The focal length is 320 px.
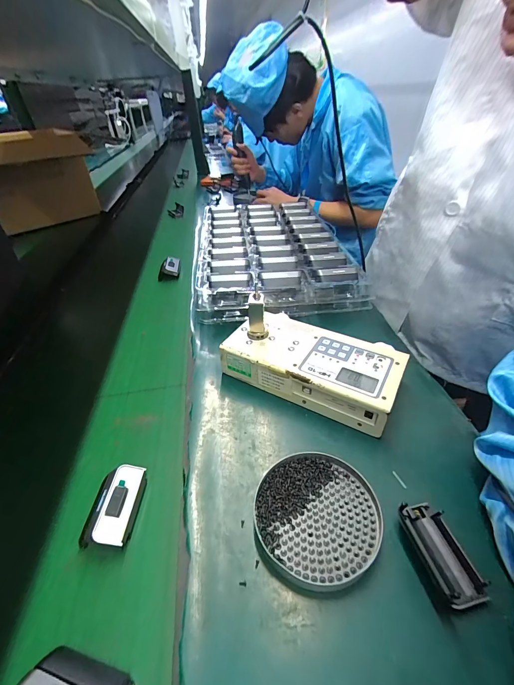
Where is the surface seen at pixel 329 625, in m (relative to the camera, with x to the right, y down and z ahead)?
(0.056, 0.219, 0.243)

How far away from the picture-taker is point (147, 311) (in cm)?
62.0

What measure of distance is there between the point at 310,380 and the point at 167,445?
0.19m

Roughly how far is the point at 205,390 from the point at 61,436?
399 millimetres

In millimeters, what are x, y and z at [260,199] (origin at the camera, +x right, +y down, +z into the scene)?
(12, -473, 1044)

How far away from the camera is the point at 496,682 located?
215mm

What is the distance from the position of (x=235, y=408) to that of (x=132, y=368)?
0.19 meters

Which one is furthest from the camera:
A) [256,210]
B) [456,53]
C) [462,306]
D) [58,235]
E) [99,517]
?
[58,235]

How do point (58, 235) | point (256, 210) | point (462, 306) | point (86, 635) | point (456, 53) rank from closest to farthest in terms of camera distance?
point (86, 635), point (456, 53), point (462, 306), point (256, 210), point (58, 235)

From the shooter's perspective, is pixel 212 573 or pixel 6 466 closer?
pixel 212 573

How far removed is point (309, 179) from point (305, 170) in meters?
0.03

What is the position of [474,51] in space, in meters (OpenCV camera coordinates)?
(0.258, -0.347, 0.374)

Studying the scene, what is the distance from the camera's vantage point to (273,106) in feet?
2.75

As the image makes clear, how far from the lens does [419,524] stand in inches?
11.44

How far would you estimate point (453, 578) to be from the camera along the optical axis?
0.842ft

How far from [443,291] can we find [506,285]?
0.08 metres

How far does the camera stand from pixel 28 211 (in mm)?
1022

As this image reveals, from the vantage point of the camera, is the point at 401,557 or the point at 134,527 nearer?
the point at 401,557

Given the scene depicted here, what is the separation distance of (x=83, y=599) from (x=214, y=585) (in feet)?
0.37

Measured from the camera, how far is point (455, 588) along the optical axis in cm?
25.1

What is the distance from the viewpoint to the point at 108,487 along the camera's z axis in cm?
31.6

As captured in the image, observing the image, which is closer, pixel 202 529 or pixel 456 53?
pixel 202 529

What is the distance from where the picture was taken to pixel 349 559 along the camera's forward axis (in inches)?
10.50
